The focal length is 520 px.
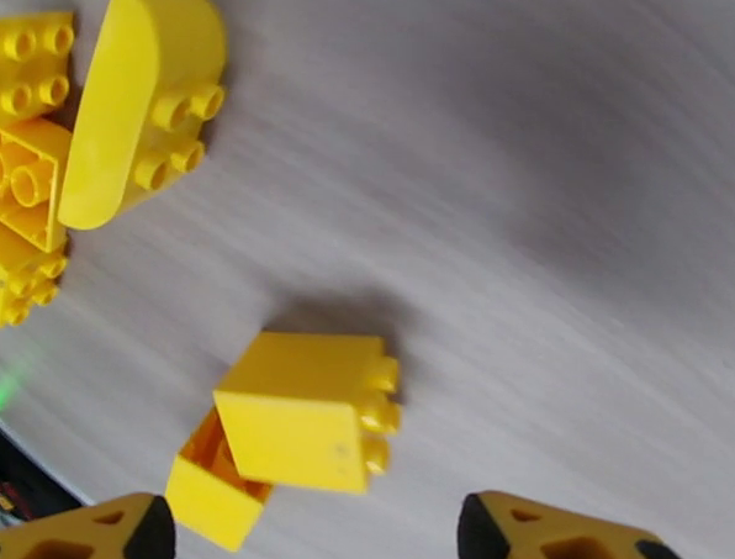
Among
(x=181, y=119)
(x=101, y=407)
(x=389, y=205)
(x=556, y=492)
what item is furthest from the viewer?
(x=101, y=407)

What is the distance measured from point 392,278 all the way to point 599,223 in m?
0.056

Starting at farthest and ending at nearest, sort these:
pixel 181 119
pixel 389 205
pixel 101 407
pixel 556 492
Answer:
pixel 101 407, pixel 556 492, pixel 389 205, pixel 181 119

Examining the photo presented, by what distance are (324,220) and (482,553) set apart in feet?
0.294

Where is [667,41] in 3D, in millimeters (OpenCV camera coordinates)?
(72, -54, 95)

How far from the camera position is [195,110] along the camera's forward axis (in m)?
0.117

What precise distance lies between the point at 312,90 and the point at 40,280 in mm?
115

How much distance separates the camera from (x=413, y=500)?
17.2cm

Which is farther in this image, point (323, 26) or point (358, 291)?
point (358, 291)

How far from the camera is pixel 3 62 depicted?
0.102m

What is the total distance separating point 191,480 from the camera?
5.85 inches

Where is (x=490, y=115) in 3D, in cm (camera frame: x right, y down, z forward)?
(2.9, -3.7, 11.4)

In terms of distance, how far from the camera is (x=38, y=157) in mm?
129

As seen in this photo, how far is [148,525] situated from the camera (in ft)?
0.254

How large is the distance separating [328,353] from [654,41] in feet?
0.383

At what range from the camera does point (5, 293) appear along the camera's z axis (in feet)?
0.454

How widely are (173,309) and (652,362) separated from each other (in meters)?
0.149

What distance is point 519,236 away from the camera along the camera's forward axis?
0.409 ft

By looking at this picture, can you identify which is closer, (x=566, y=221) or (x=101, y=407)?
(x=566, y=221)

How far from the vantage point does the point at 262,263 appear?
145 mm

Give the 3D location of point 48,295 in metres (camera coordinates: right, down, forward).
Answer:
(-0.117, 0.007, 0.165)

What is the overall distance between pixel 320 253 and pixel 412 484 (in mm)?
88
